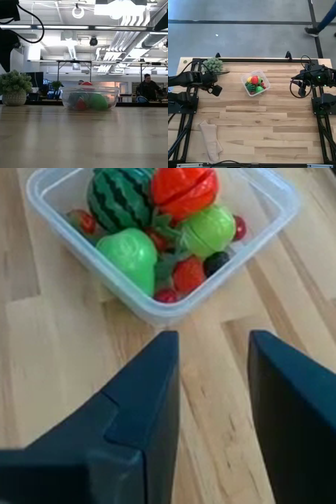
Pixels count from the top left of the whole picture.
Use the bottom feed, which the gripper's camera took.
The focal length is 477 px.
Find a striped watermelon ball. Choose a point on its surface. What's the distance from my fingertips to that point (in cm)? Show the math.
Where the fingertips would meet: at (215, 351), depth ≈ 10.9 cm
Striped watermelon ball: at (122, 190), depth ≈ 39.3 cm
Forward = object depth - fingertip depth = 39.3 - 10.9 = 28.4 cm
Right of the fingertips ≈ -4.9 cm
Down from the fingertips ≈ -8.4 cm
Distance = sqrt(forward^2 + right^2 + down^2) = sqrt(28.4^2 + (-4.9)^2 + (-8.4)^2) = 30.0 cm
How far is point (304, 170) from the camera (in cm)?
51.9
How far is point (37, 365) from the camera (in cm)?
36.4
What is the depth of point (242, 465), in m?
0.342
